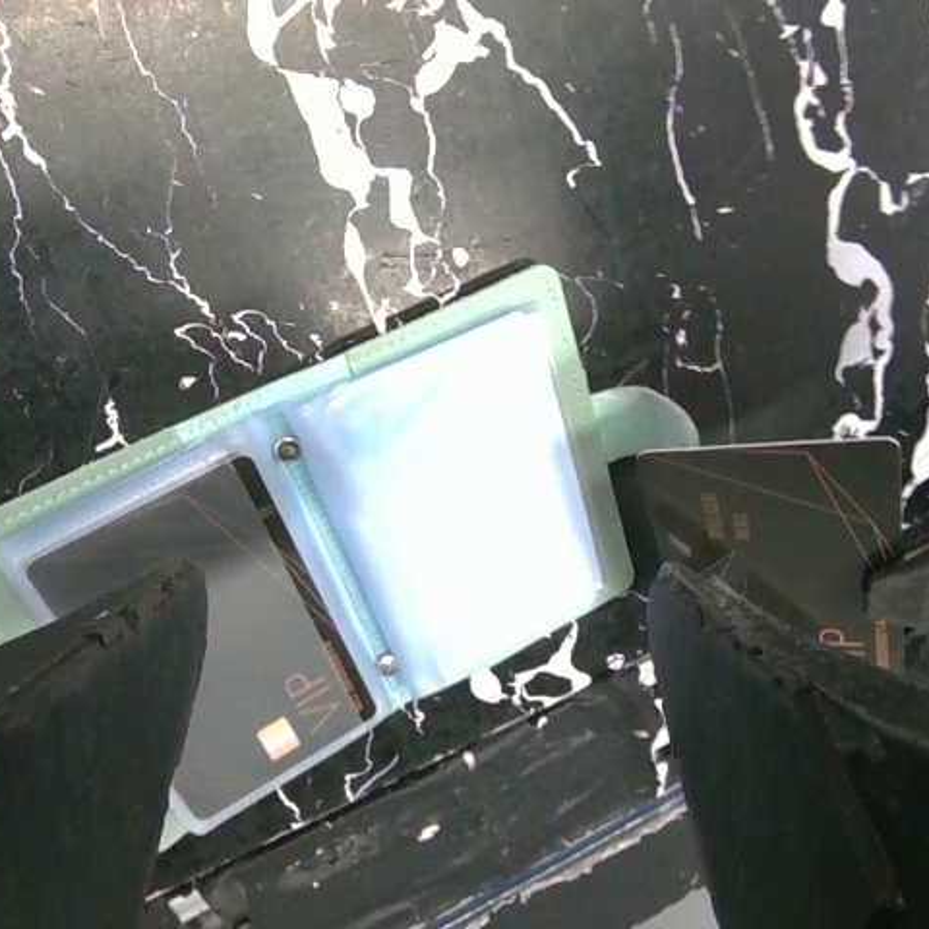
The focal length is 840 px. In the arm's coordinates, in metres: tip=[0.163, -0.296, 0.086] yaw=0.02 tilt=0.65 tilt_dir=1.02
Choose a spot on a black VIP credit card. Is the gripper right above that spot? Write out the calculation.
Black VIP credit card: pixel (775, 517)
Where the gripper would land: (331, 468)
Error right in the image ≈ 0.095 m
Error up in the image ≈ -0.010 m
Image right, in the arm's axes = (cos(yaw), sin(yaw)) = (cos(0.02), sin(0.02)) = (1.000, 0.020)
Image up, in the arm's axes = (-sin(yaw), cos(yaw)) = (-0.020, 1.000)
Move = error right × image right + error up × image up = 0.095 × (1.000, 0.020) + (-0.010) × (-0.020, 1.000) = (0.095, -0.008) m
New position = tip + move = (0.163, -0.296) + (0.095, -0.008) = (0.258, -0.304) m
Length of the move = √(0.095² + (-0.008)²) = 0.095 m
Lined up (within 0.02 m)? 0.095 ≥ 0.02, so no
